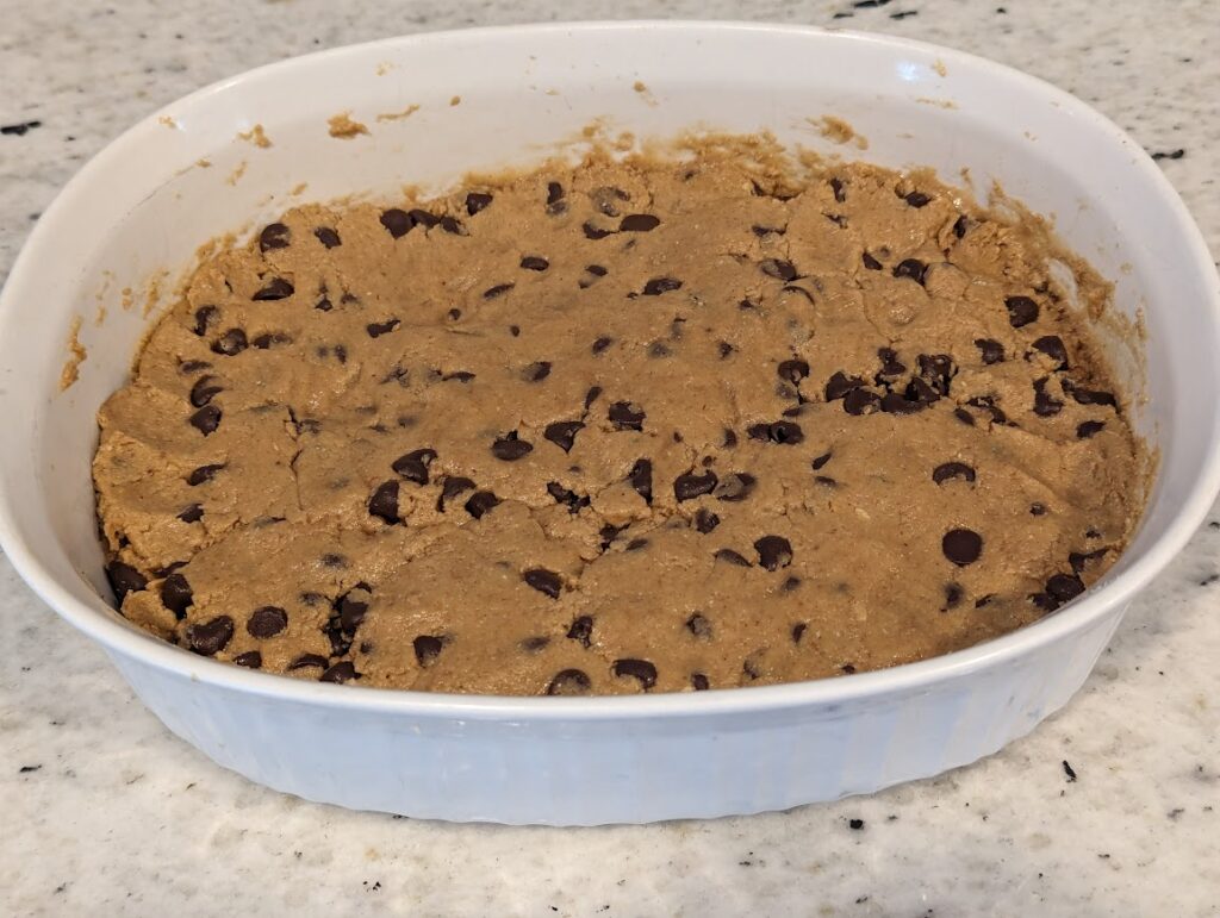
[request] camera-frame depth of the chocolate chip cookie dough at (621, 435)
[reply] 46.9 cm
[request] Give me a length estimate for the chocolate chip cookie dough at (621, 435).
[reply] 24.5 cm
